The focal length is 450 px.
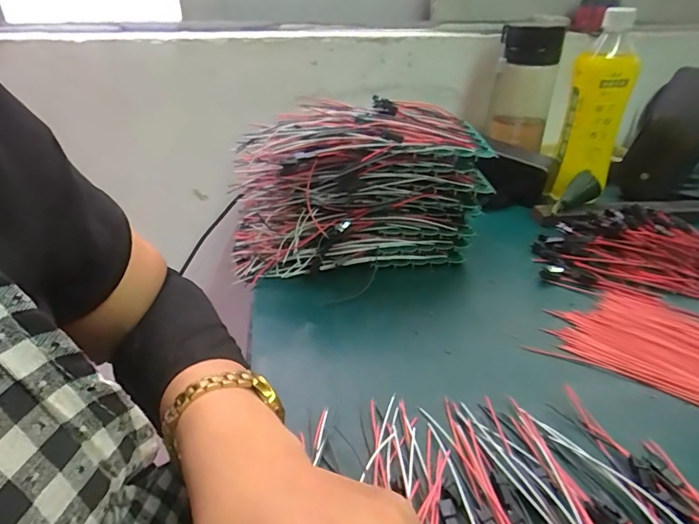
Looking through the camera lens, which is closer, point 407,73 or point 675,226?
point 675,226

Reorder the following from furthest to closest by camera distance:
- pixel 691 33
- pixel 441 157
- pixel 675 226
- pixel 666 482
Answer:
pixel 691 33, pixel 675 226, pixel 441 157, pixel 666 482

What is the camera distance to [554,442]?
0.265 m

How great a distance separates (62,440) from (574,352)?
32.7 centimetres

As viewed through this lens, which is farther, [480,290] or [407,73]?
[407,73]

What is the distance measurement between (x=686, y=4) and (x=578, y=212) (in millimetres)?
353

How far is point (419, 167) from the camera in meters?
0.399

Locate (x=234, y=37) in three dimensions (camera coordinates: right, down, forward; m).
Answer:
(-0.156, -0.303, 0.603)

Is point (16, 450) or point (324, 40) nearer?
point (16, 450)

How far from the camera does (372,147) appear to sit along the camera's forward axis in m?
0.383

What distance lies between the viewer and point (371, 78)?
2.061ft

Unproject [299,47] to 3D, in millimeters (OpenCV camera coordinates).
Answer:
(-68, -294, 612)

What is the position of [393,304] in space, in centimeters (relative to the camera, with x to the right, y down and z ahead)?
(3.8, 3.6, 38.4)

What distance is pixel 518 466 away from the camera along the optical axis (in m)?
0.245

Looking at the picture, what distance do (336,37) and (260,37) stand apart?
10.4 centimetres

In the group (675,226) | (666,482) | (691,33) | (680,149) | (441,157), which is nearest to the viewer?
(666,482)

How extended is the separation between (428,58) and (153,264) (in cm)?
47.7

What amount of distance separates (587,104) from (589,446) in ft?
1.341

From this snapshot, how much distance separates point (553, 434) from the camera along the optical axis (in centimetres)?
26.9

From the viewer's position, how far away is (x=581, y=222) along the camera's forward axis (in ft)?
1.555

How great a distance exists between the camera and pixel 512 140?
61.5 centimetres

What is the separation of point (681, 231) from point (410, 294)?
27.6 cm

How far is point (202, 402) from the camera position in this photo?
223 millimetres
